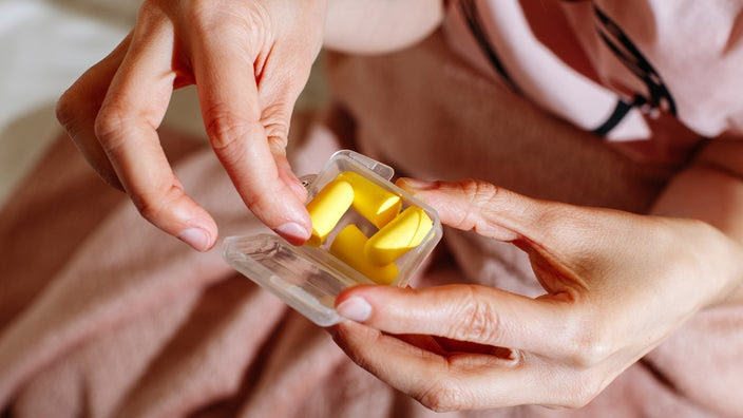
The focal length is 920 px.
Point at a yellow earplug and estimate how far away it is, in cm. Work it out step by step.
Location: (357, 257)
Edge pixels: (336, 235), (392, 282)
Apparent size = sqrt((392 - 336)^2 + (282 - 235)^2) = 73 px
True size ≈ 2.3 cm
Depth = focal length * true size / apparent size = 920 * 2.3 / 73 = 29.0 cm
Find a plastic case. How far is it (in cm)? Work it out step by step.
Location: (317, 264)
Edge pixels: (258, 283), (416, 198)
Apparent size = sqrt((416 - 258)^2 + (283 - 198)^2) = 179 px
True size ≈ 5.4 cm
Depth = focal length * true size / apparent size = 920 * 5.4 / 179 = 27.8 cm
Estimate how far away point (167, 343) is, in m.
0.359
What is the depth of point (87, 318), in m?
0.353
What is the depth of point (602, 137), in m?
0.365
